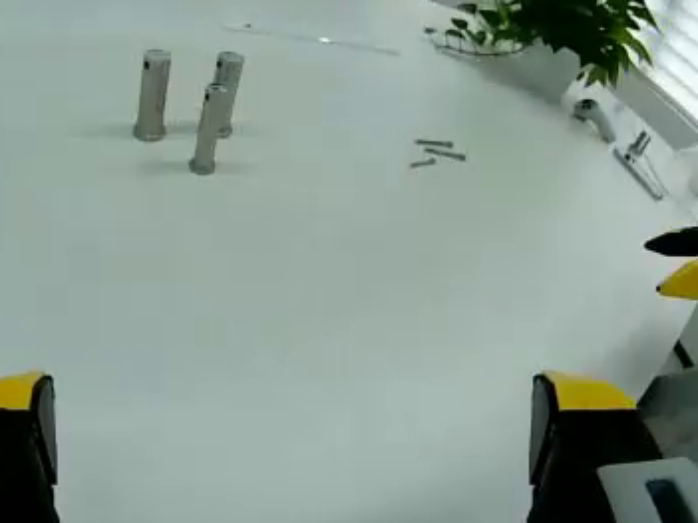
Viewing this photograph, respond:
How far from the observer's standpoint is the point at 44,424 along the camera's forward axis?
0.252ft

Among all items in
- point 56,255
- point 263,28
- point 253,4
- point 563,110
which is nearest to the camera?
point 56,255

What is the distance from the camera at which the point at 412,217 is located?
0.325 meters

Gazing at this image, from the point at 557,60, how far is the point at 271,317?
82.1cm

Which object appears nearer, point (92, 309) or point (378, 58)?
point (92, 309)

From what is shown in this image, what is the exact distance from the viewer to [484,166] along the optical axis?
1.449 feet

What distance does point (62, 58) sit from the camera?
0.293m

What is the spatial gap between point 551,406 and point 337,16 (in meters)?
0.727

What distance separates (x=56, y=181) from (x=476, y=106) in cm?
54.7

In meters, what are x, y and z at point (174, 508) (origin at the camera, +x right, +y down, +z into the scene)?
(-0.065, 0.103, 0.139)

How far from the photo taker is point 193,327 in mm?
196

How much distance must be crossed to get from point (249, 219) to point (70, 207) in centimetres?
11.2

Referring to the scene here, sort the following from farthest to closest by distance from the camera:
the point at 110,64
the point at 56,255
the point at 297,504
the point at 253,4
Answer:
the point at 253,4, the point at 110,64, the point at 56,255, the point at 297,504

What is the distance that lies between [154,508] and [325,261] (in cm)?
17.2

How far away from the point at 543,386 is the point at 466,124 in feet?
1.510

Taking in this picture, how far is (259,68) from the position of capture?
404mm

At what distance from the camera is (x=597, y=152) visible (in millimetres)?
712

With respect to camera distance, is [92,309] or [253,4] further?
[253,4]

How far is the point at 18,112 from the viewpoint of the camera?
23.1 centimetres

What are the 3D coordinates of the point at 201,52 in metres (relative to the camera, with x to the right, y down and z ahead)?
(-0.152, -0.219, 0.385)

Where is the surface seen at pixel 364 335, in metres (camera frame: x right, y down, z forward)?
(0.009, 0.041, 0.235)

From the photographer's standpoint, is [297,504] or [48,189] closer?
[297,504]

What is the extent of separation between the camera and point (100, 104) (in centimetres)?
27.4
